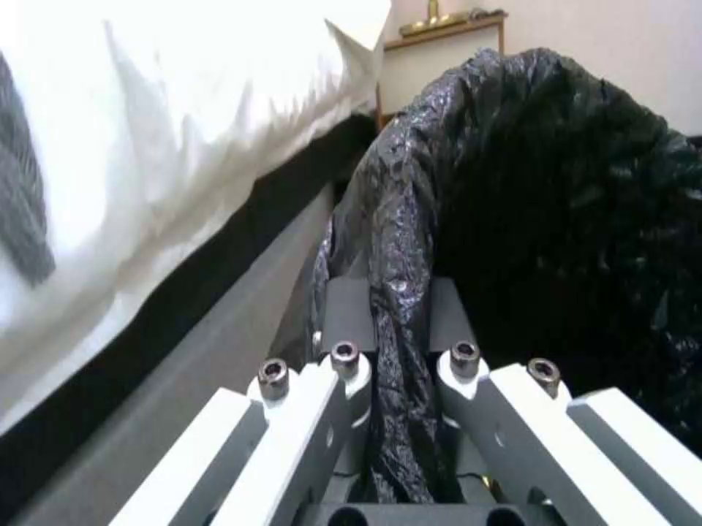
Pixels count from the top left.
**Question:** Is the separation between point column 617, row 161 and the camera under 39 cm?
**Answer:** yes

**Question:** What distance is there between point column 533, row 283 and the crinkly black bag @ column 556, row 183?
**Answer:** 4.9 cm or so.

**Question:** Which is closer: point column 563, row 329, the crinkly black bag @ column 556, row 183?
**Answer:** The crinkly black bag @ column 556, row 183.

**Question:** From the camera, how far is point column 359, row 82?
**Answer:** 103.2 cm or so.

